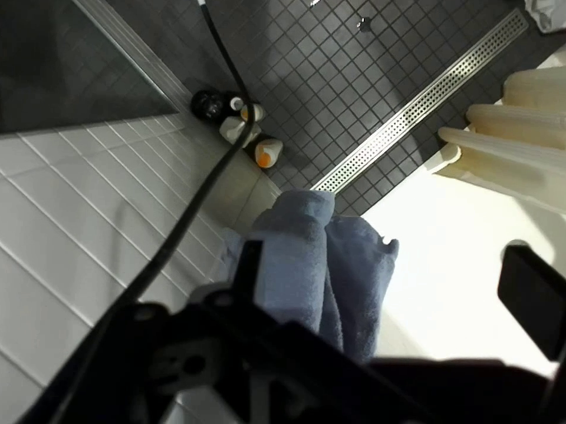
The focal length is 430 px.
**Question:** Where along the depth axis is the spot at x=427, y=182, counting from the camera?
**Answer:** Approximately 1423mm.

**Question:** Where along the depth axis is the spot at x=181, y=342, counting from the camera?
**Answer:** Approximately 109mm.

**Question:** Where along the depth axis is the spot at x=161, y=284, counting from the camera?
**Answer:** Approximately 501mm.

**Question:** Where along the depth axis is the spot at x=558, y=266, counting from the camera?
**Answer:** Approximately 1487mm.

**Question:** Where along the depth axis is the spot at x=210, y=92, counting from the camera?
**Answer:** Approximately 1211mm.

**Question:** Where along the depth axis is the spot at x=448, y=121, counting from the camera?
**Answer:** Approximately 1374mm.

